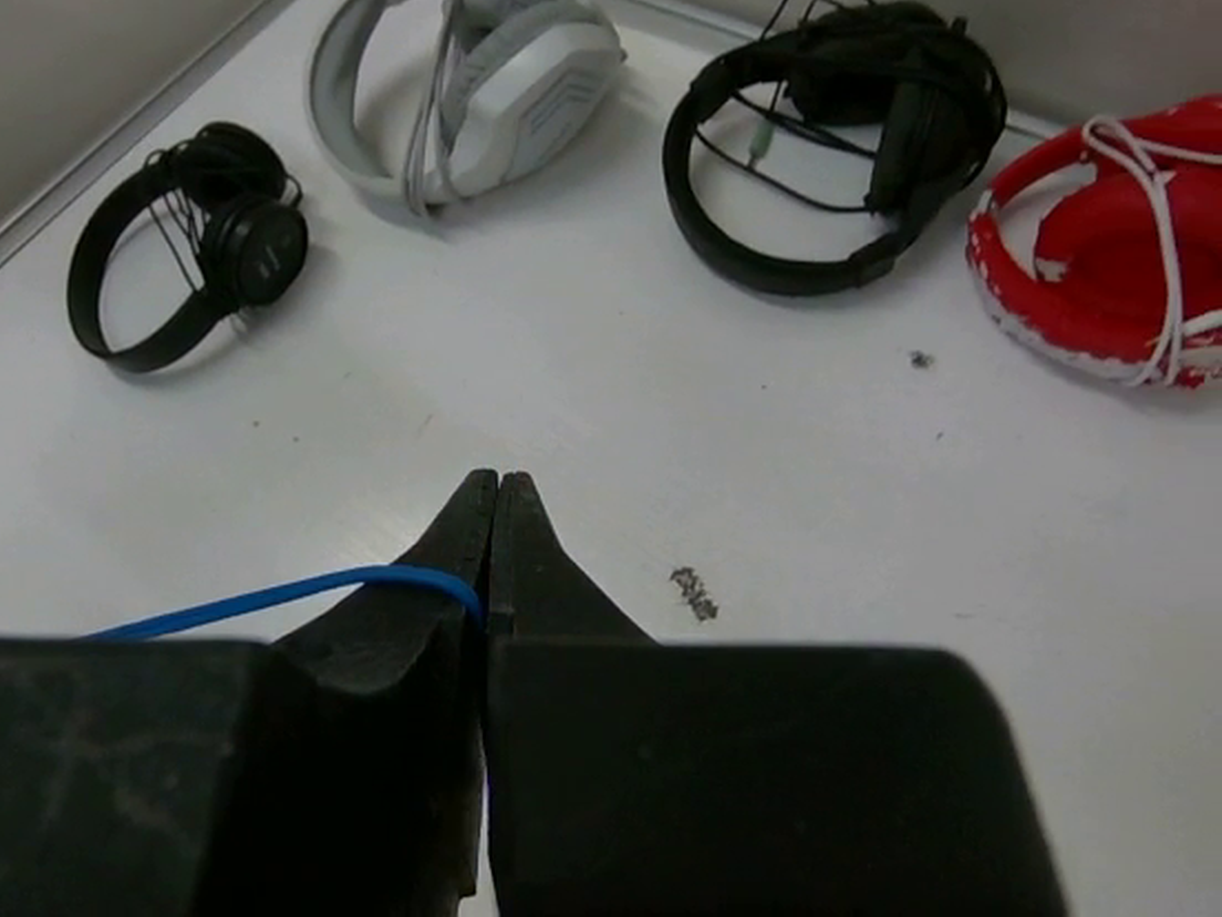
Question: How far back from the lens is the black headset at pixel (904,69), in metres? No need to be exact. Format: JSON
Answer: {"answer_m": 0.44}

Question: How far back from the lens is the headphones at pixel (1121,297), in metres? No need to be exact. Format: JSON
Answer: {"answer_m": 0.39}

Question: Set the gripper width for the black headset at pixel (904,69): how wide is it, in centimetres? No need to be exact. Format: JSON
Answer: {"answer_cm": 17}

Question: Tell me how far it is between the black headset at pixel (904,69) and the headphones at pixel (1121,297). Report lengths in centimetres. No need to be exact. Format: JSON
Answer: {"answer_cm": 15}

